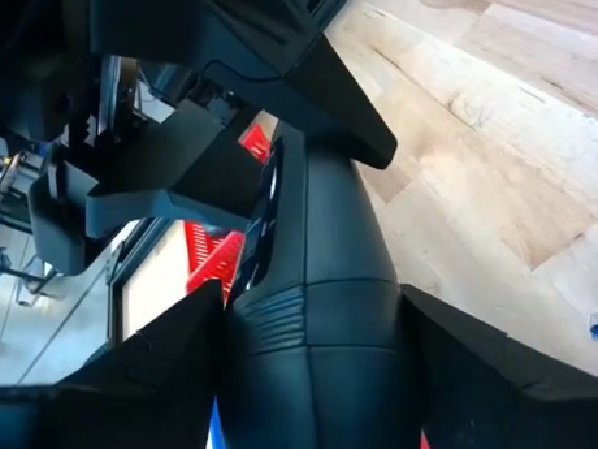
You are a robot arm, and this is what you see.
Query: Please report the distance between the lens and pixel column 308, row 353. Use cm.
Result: 7.4cm
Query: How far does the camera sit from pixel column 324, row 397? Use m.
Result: 0.072m
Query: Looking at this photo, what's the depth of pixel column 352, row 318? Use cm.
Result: 7.8cm
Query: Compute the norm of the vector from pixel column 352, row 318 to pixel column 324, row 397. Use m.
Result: 0.015m
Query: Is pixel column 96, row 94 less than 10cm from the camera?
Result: No
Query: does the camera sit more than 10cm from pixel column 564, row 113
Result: Yes
